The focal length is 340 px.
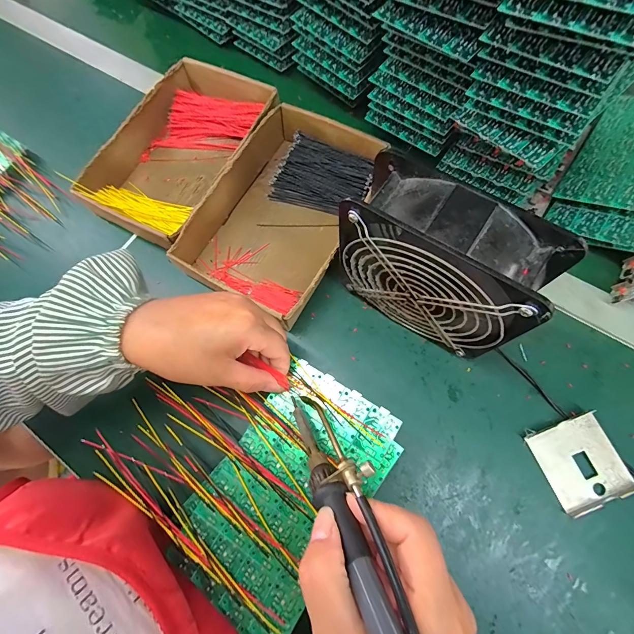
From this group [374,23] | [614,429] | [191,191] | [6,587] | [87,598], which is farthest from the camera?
[191,191]

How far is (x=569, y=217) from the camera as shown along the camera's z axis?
0.365 m

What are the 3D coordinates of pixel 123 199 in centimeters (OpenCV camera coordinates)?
(-23.5, -14.2, 40.7)

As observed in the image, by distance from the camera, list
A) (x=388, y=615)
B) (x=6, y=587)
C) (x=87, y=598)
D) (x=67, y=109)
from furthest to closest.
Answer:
(x=67, y=109) → (x=87, y=598) → (x=6, y=587) → (x=388, y=615)

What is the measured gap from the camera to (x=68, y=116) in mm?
494

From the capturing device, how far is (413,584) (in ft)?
0.486

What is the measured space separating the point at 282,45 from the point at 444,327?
44.0cm

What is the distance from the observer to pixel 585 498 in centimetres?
28.7

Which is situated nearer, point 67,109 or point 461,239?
point 461,239

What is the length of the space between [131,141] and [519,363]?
20.21 inches

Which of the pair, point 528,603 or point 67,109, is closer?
point 528,603

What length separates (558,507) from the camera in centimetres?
28.9

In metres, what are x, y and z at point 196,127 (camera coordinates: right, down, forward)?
(-0.158, -0.249, 0.441)

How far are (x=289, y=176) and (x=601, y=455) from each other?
421 millimetres

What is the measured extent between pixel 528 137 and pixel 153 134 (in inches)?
17.23

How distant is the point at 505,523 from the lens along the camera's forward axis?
28.8cm

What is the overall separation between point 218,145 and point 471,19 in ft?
0.996

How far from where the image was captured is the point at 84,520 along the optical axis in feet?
0.720

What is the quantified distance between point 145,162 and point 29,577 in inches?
17.16

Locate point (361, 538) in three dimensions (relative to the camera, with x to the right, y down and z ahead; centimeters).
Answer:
(2.3, 11.3, 17.1)

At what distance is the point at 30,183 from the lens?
43.6cm

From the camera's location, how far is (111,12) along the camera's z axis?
0.627 metres

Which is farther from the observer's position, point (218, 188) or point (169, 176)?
point (169, 176)
